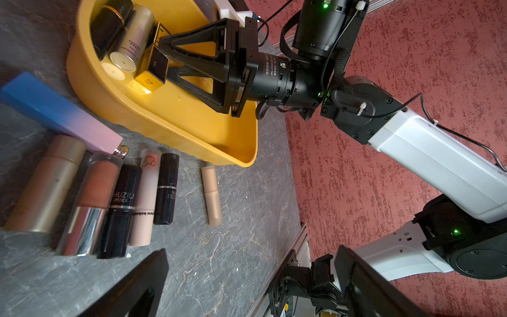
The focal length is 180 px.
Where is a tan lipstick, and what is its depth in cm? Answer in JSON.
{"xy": [211, 195], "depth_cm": 26.5}
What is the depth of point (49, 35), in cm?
14.8
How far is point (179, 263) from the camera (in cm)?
22.1
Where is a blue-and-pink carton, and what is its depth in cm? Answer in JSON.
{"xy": [55, 110], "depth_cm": 13.0}
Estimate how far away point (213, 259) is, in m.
0.273
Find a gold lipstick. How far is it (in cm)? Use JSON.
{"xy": [150, 78], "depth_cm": 20.1}
